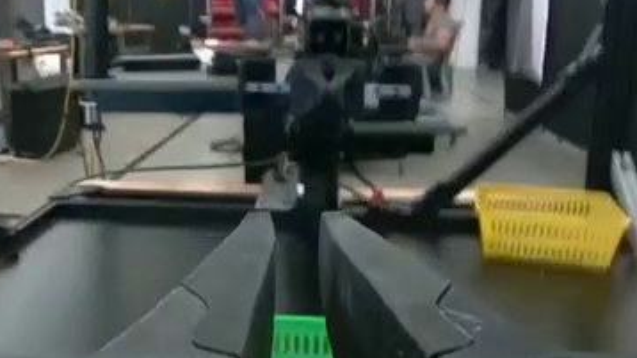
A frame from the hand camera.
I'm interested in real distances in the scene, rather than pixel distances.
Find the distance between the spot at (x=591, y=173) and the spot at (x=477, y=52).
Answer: approx. 389.2cm
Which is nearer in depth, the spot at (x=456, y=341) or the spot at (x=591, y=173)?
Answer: the spot at (x=456, y=341)
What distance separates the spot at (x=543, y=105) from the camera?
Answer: approx. 76.6cm
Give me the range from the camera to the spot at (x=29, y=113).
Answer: approx. 397.0cm
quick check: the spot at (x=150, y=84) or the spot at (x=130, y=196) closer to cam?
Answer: the spot at (x=130, y=196)
